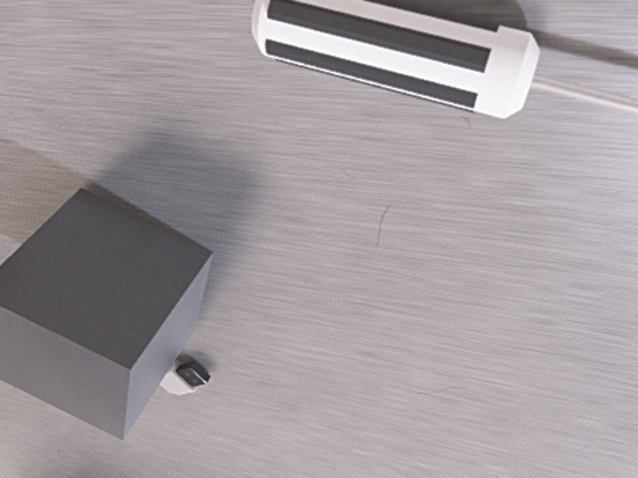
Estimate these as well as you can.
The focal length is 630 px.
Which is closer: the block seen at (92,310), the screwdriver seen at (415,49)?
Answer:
The closer one is the screwdriver.
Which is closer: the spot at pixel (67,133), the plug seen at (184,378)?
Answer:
The closer one is the spot at pixel (67,133).
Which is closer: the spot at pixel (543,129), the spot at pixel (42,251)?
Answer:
The closer one is the spot at pixel (543,129).
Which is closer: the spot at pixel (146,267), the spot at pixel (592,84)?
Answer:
The closer one is the spot at pixel (592,84).
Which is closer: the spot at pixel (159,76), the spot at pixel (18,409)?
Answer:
The closer one is the spot at pixel (159,76).
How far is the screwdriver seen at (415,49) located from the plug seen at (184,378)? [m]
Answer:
Close to 0.216 m.
